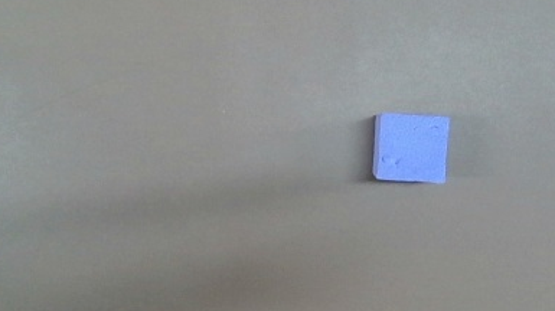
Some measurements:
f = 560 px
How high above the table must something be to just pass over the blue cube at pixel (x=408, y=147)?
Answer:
Approx. 6.2 centimetres.
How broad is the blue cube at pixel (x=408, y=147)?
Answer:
Approx. 6.2 centimetres.
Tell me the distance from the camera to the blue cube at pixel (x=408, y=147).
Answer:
Approx. 48.9 centimetres.
